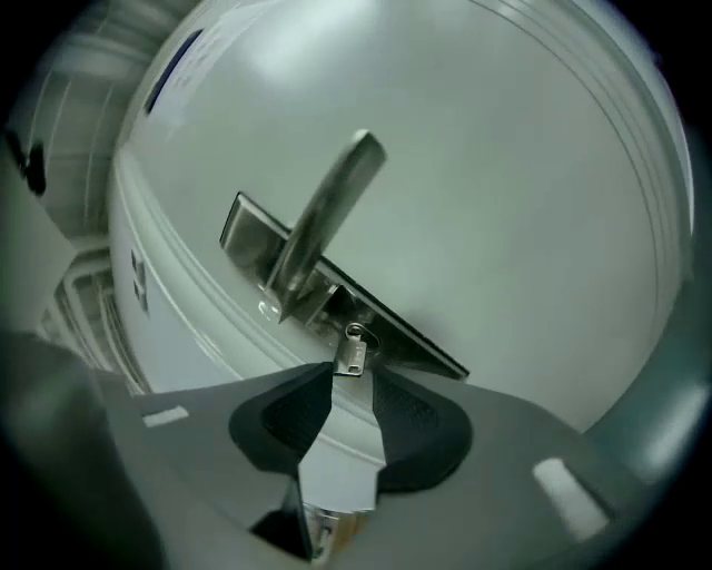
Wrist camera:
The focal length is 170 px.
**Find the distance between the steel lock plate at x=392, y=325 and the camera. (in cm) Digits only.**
15

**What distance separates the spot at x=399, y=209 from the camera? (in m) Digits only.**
0.13

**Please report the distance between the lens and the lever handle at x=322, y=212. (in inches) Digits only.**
3

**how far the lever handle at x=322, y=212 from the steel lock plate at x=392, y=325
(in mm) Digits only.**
114

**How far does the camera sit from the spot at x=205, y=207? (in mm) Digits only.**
168

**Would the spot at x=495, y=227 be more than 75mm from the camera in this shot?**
Yes.

